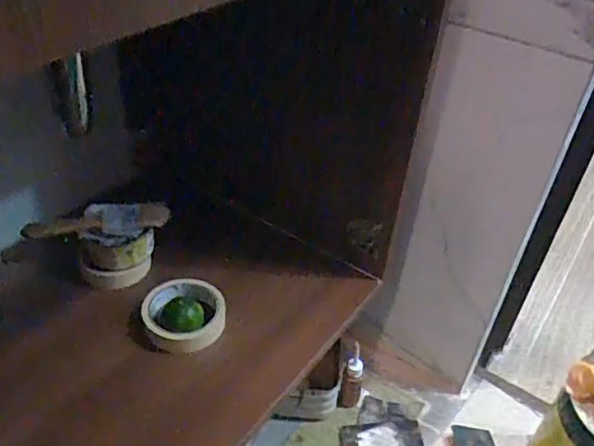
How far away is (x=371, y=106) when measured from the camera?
0.66m

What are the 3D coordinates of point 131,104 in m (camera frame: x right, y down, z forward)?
(-0.191, -0.137, 0.664)

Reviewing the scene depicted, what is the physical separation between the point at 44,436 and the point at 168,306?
0.22 m

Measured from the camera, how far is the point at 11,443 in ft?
2.15

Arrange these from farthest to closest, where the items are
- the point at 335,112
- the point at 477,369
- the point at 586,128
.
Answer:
the point at 477,369, the point at 586,128, the point at 335,112

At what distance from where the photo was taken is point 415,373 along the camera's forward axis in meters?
0.99

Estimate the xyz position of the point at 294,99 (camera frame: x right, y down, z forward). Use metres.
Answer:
(-0.002, -0.141, 0.656)

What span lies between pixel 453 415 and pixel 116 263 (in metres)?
0.58

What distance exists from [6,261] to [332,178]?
0.42 metres

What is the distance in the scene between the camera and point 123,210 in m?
0.74

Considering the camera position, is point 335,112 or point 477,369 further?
point 477,369

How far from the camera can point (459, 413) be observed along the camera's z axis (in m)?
0.93

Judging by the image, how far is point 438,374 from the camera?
3.239 feet

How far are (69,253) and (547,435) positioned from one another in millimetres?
695

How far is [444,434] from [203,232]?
48.5cm

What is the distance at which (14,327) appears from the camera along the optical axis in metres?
0.69

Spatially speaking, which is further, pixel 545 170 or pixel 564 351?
pixel 564 351

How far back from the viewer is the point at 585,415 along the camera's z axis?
2.300 ft

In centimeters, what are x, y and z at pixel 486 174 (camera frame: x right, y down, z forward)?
(25.9, -6.6, 78.8)

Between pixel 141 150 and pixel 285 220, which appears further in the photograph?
pixel 285 220

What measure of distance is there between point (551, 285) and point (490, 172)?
52.8cm

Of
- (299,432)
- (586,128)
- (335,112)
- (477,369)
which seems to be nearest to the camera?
(335,112)

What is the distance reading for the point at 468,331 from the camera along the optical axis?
954 millimetres
